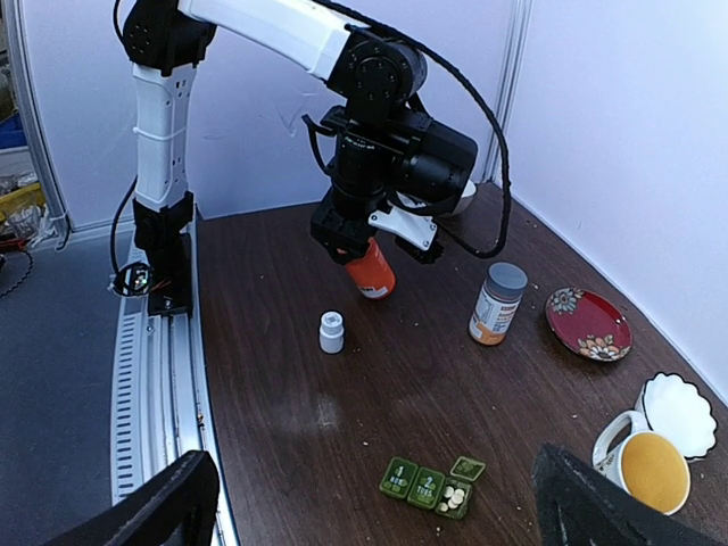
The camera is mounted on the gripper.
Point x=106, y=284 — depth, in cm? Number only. 53.2
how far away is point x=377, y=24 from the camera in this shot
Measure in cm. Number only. 28.6
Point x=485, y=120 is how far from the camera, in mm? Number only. 885
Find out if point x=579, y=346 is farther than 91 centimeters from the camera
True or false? False.
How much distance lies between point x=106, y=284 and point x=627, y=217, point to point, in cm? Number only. 92.9
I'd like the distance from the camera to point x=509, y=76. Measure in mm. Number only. 804
